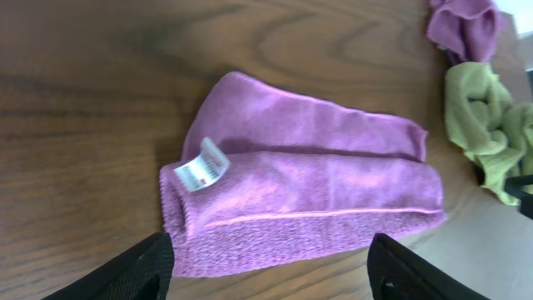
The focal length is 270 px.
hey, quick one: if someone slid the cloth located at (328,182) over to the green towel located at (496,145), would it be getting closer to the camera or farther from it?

farther

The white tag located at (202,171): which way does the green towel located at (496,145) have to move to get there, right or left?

left

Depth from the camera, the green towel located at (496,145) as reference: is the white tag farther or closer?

closer

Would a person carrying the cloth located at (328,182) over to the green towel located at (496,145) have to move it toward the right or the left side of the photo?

right

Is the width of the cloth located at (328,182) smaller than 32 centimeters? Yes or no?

yes

